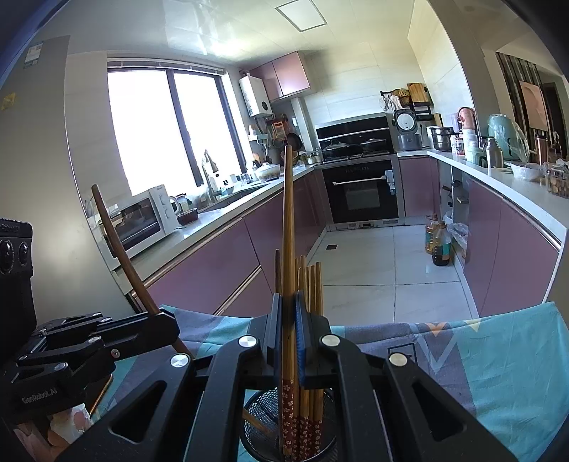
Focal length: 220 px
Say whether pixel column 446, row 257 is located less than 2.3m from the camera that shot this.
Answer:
Yes.
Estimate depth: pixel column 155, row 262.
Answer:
0.68m.
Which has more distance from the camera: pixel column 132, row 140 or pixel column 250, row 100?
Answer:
Pixel column 250, row 100.
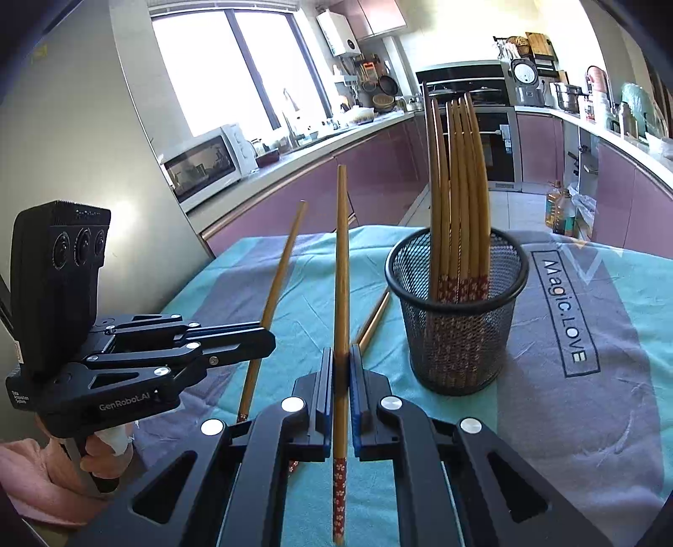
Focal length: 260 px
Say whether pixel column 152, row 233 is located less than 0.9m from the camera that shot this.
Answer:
Yes.
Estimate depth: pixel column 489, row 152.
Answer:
1.66m.
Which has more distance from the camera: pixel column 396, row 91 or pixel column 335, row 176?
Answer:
Pixel column 396, row 91.
